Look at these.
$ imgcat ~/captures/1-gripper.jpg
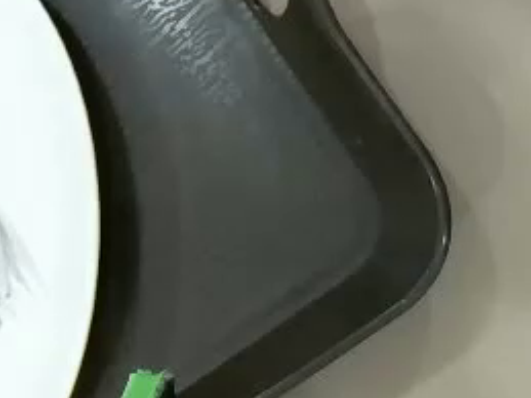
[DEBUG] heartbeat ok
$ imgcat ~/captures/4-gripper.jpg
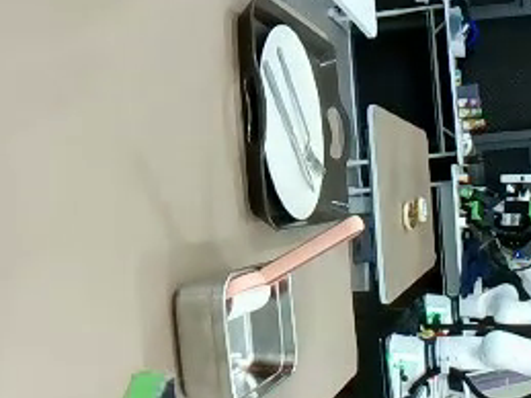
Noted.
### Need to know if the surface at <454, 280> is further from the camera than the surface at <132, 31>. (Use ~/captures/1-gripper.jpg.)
No.

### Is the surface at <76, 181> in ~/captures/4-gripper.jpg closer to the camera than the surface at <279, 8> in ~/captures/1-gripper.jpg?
No.

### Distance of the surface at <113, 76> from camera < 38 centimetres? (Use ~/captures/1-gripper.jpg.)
Yes.

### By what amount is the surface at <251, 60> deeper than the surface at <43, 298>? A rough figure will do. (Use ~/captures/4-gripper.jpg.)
36 centimetres.

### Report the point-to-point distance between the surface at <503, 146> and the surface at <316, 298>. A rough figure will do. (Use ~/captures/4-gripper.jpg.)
397 centimetres.

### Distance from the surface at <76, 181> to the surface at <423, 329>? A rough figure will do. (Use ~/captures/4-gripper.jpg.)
214 centimetres.

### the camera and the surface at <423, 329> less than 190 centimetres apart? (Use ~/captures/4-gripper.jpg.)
No.

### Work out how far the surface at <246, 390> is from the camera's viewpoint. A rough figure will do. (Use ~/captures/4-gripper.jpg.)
72 centimetres.

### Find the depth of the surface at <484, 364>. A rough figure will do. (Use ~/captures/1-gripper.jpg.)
23 centimetres.

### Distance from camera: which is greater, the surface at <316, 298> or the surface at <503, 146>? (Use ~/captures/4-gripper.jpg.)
The surface at <503, 146>.

